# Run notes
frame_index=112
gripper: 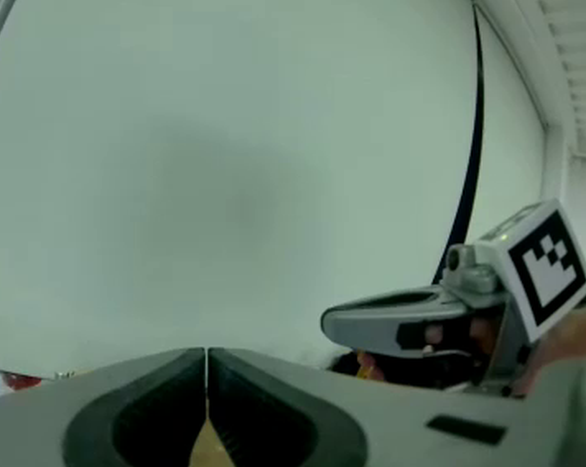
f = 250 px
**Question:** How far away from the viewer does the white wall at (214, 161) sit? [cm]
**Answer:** 50.3 centimeters.

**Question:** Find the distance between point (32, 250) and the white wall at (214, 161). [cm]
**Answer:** 43.9 centimeters.

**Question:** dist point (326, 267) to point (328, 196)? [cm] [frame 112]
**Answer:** 20.4 centimeters.

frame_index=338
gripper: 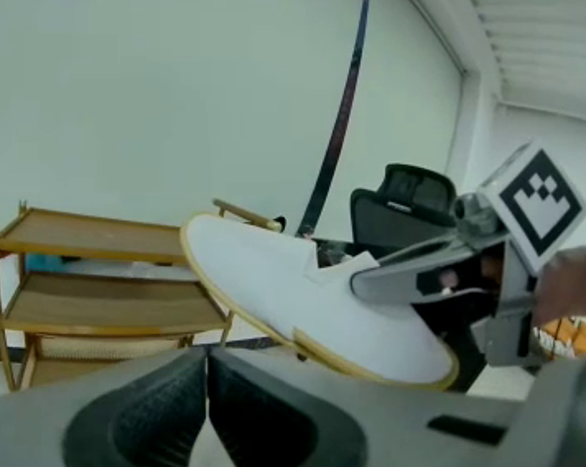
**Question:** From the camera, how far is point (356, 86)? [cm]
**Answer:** 139.4 centimeters.

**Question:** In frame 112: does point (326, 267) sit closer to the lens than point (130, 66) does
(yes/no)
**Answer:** No.

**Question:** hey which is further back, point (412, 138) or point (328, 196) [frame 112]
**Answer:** Point (412, 138).

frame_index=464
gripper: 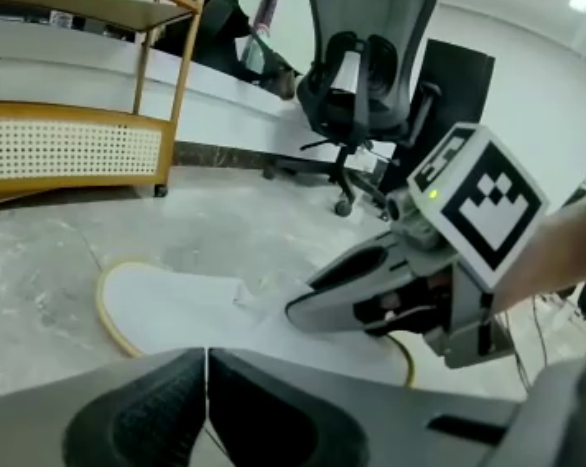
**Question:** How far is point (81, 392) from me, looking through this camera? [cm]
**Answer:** 4.7 centimeters.

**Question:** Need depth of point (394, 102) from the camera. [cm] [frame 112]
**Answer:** 79.0 centimeters.

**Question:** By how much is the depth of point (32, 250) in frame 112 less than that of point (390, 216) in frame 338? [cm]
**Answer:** 74.9 centimeters.

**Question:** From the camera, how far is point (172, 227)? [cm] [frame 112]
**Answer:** 47.6 centimeters.

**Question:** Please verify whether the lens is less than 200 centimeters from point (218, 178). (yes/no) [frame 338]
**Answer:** Yes.

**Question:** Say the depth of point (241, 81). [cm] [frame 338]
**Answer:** 95.3 centimeters.

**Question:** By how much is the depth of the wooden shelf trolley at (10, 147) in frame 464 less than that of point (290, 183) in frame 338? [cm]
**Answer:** 112.3 centimeters.

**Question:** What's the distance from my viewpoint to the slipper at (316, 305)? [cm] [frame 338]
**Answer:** 21.9 centimeters.

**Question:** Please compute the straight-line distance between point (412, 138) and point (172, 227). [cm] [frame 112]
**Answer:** 84.8 centimeters.

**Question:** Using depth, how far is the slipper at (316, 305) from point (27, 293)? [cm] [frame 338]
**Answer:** 77.7 centimeters.

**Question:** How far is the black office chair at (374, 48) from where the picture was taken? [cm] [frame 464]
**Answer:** 88.8 centimeters.

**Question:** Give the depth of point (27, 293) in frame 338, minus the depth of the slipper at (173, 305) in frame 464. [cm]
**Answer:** 21.9 centimeters.

